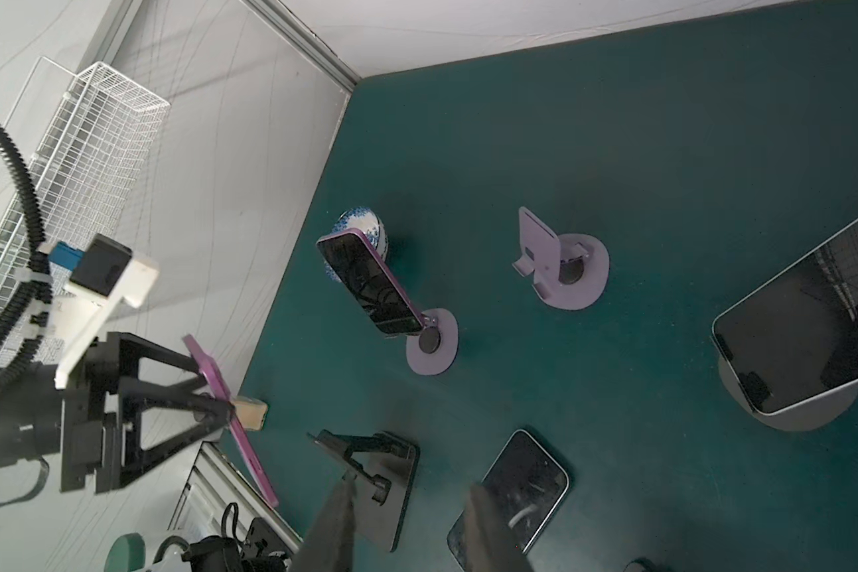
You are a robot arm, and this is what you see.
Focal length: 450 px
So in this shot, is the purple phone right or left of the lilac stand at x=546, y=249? left
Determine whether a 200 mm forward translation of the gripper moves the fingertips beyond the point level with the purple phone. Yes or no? no
